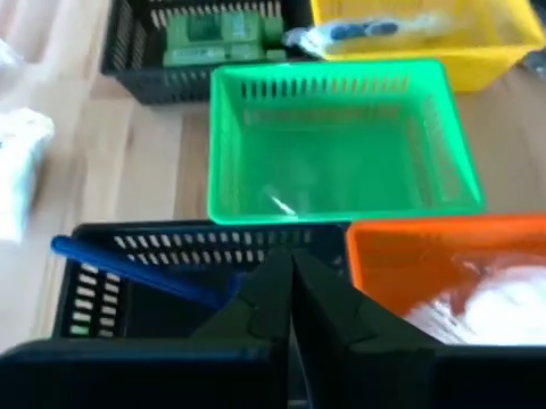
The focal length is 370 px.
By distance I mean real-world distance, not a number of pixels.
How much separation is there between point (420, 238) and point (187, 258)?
141 millimetres

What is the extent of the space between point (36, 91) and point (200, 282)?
0.757 feet

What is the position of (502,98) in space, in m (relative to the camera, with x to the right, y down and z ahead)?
(0.187, -0.087, 0.308)

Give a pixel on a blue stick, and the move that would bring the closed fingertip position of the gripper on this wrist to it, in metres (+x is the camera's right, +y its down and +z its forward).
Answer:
(133,268), offset (-0.081, 0.015, 0.089)

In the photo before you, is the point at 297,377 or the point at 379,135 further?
the point at 379,135

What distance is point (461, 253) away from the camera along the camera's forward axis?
0.762ft

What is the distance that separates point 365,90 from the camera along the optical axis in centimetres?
26.6

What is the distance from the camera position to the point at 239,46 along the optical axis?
11.80 inches

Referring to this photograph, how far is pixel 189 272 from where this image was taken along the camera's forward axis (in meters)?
0.242

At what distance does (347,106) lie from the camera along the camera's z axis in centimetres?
27.7

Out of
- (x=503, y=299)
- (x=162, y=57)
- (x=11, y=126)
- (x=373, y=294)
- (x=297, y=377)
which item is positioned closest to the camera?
(x=503, y=299)

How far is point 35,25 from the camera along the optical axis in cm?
34.5

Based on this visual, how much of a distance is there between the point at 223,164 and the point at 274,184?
0.180ft

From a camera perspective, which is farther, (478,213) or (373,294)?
(373,294)

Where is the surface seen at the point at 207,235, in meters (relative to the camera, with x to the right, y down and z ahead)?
(-0.038, 0.018, 0.211)

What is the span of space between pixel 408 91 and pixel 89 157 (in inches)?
9.70

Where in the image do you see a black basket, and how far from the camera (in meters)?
[162,243], 0.216 meters

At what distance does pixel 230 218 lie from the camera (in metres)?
0.203

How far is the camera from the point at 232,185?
249mm
